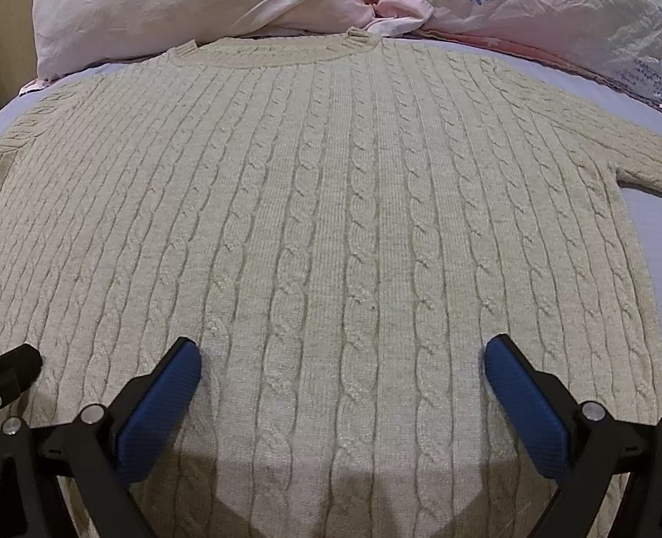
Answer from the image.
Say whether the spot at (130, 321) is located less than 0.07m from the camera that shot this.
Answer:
No
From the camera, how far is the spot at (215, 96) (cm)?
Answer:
Somewhere near 18.0cm.
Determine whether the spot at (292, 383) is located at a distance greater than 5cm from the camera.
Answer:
Yes
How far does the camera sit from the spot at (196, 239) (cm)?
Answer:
Close to 12.6cm.
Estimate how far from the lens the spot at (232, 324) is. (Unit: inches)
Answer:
Depth: 4.3in.
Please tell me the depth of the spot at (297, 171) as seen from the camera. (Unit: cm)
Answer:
I'd say 14.4cm.
